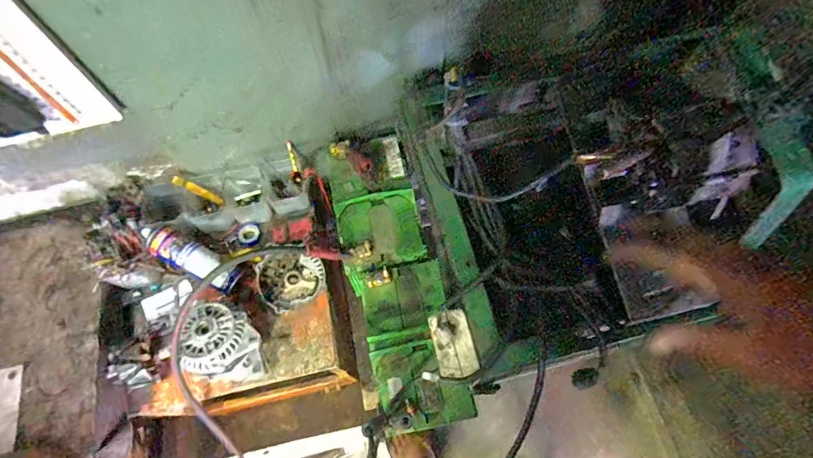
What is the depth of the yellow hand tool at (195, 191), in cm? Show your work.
Edge pixels: (171, 177), (224, 203)
Actual span across the line of sight ≈ 13.5 cm
Span in the image = √((224 - 171)² + (203 - 177)²) = 59 px
Focal length ≈ 430 px
Depth = focal length × actual span / span in the image = 430 × 13.5 / 59 = 98.4 cm
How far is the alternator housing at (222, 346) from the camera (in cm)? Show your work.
Edge pixels: (179, 341), (262, 341)
Actual span across the line of sight ≈ 16.2 cm
Span in the image = 262 - 179 = 83 px
Depth = focal length × actual span / span in the image = 430 × 16.2 / 83 = 83.9 cm
